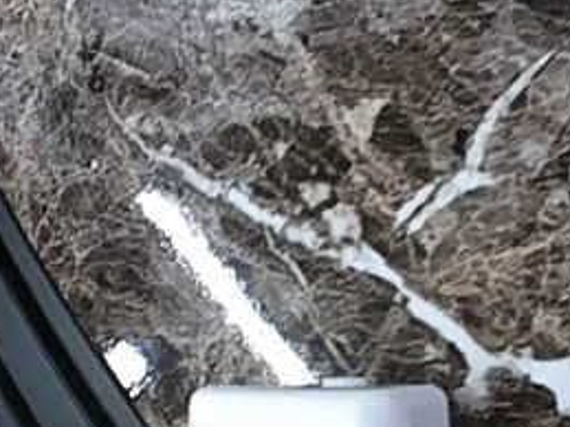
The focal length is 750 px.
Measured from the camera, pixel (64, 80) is 29.9 cm away.
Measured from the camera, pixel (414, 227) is 22.5 cm away.
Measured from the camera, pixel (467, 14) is 23.2 cm away.
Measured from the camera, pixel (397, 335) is 22.1 cm away.
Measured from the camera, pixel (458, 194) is 22.2 cm away.
